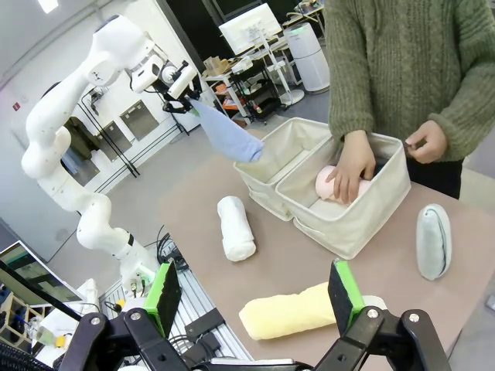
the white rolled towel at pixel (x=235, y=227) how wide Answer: 7.8 cm
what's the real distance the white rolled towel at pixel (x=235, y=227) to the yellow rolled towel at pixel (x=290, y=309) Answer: 30.8 cm
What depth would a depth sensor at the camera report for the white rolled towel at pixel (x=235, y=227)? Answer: 76.3 cm
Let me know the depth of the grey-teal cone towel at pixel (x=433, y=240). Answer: 40.2 cm
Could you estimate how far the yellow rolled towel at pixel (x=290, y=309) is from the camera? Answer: 50.9 cm
